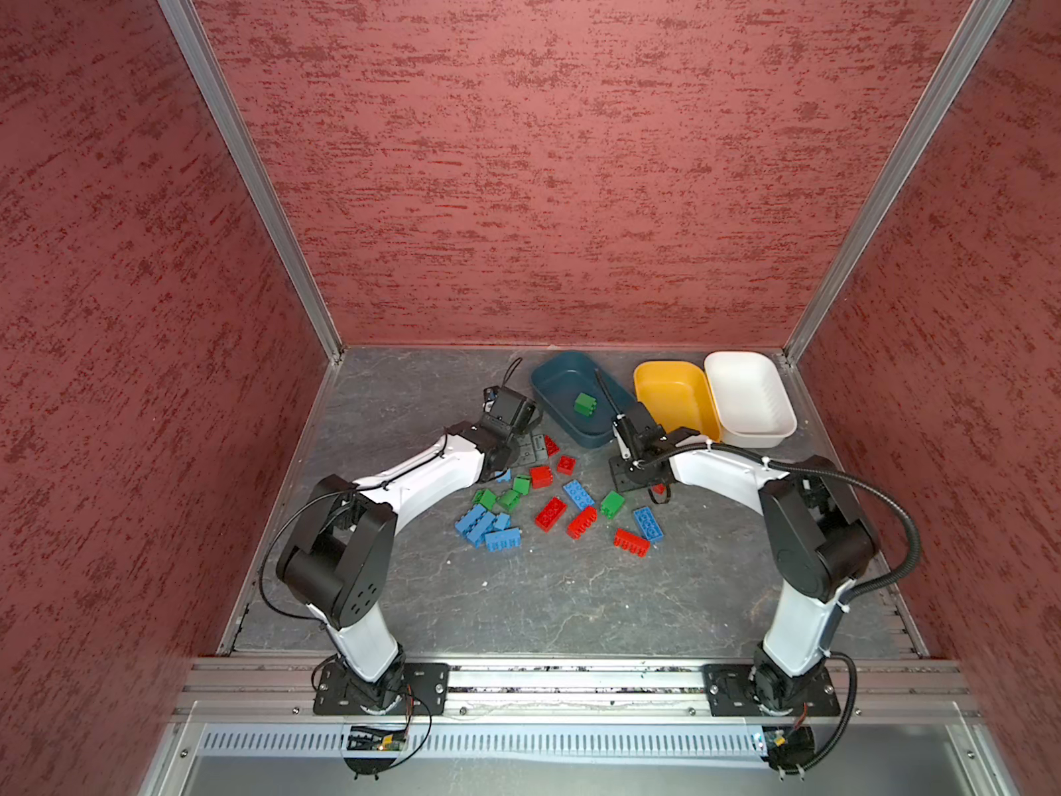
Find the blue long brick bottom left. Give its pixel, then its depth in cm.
(497, 540), 89.0 cm
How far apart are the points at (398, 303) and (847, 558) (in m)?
1.02
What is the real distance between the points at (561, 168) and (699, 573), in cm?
79.2
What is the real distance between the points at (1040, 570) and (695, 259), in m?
0.75
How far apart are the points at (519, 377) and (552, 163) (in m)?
0.49
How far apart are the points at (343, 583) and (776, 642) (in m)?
0.56
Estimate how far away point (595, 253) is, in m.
1.04
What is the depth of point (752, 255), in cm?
105.3
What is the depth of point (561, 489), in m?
0.98
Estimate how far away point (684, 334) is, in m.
1.24
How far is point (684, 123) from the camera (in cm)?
83.5
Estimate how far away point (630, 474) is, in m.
0.85
